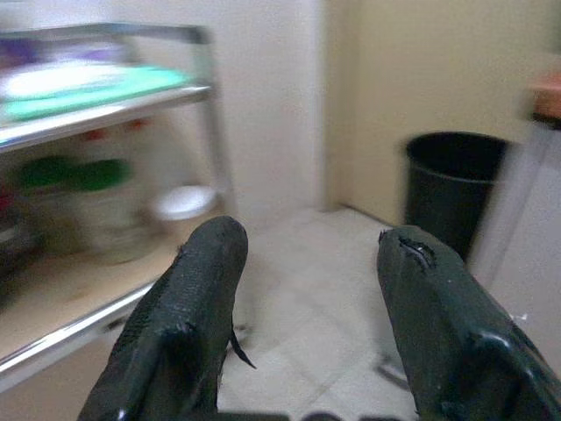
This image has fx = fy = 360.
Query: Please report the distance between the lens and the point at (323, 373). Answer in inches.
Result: Approx. 35.6 inches
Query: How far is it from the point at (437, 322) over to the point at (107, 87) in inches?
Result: Approx. 24.8 inches
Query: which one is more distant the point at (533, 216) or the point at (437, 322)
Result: The point at (533, 216)
